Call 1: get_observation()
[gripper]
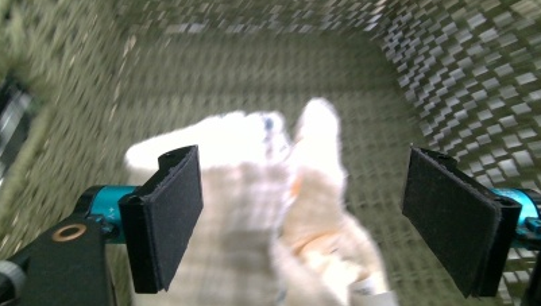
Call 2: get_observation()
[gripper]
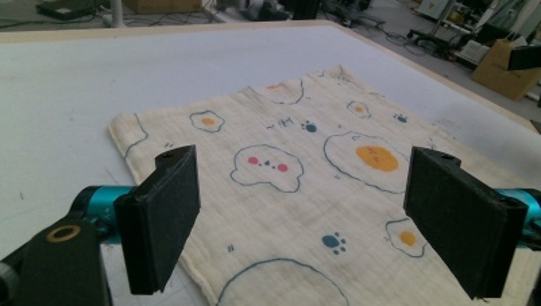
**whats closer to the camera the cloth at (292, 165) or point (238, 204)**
point (238, 204)

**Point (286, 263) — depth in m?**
0.164

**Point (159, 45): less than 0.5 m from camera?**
Yes

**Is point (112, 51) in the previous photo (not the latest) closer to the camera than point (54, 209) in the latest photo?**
No

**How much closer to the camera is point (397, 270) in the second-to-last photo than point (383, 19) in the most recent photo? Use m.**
3.448

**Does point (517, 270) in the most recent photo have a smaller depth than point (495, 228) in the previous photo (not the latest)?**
No

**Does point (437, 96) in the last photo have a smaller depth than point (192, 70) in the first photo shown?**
No

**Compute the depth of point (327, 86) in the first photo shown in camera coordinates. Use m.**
0.258

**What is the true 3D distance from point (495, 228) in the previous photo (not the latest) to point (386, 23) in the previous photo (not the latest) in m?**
0.272

